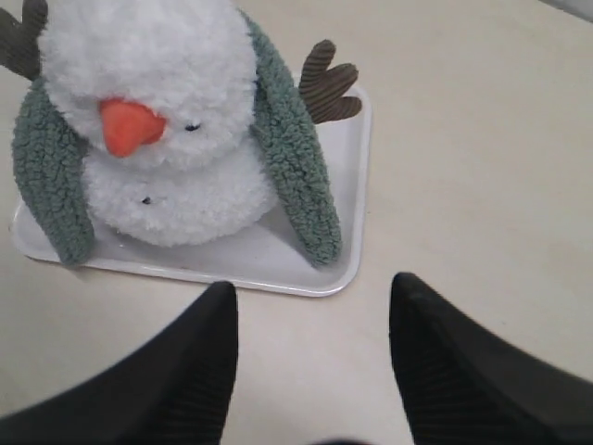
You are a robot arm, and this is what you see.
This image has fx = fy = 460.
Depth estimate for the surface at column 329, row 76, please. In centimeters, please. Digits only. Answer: 25.2
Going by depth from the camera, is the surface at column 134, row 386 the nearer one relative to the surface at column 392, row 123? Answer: Yes.
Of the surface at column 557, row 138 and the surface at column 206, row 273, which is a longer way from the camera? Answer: surface at column 557, row 138
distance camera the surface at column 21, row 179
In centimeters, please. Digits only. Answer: 26.0
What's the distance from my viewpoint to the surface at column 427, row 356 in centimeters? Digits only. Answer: 9.0
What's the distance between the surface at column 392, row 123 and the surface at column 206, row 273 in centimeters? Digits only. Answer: 19.5
